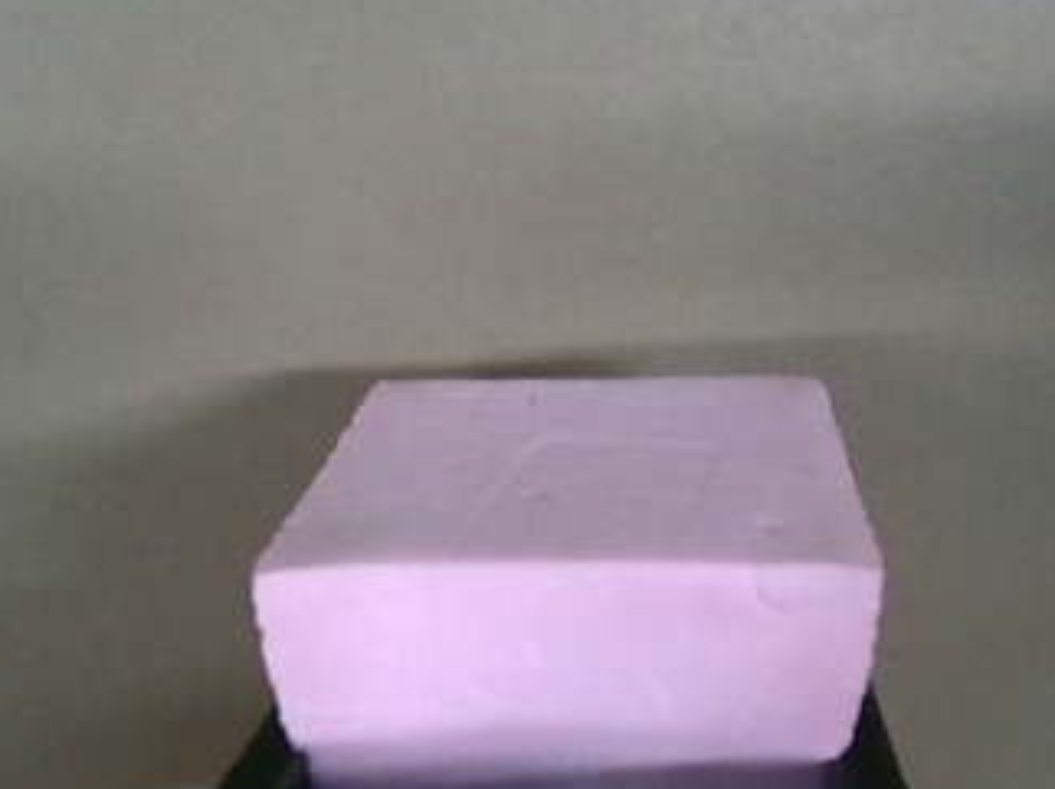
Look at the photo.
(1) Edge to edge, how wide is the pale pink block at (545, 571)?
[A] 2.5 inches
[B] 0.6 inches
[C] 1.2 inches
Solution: [A] 2.5 inches
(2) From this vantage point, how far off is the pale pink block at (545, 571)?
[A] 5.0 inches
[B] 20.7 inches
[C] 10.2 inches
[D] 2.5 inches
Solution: [A] 5.0 inches
